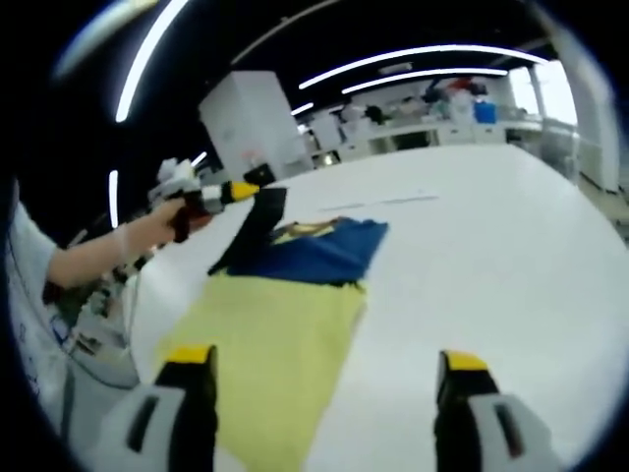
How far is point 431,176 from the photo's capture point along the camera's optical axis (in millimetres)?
480

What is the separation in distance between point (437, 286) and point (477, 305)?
5.4 cm

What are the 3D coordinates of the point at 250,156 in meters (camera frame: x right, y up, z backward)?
(-1.050, 1.386, -2.569)

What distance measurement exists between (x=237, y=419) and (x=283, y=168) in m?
3.013

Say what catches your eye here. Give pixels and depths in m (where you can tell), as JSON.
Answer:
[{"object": "thin white strip", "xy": [378, 202], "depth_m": 0.453}, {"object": "black sleeve", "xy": [245, 231]}, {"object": "white table", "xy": [511, 255]}]

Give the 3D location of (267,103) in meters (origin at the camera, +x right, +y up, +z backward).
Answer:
(-0.859, 2.306, -2.457)

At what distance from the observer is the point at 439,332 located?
163 mm

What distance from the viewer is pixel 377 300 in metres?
0.227

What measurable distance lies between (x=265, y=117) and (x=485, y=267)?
321.4 centimetres

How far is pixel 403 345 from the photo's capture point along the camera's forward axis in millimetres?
170

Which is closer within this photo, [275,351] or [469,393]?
[469,393]

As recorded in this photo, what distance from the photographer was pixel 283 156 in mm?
2757

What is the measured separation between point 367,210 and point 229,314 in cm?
34.0

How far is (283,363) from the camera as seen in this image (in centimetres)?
19.5

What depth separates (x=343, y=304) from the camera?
234 millimetres

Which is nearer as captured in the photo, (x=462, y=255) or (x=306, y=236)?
(x=462, y=255)

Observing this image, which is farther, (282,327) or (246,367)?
(282,327)

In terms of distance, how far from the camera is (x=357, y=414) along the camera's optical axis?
130 millimetres
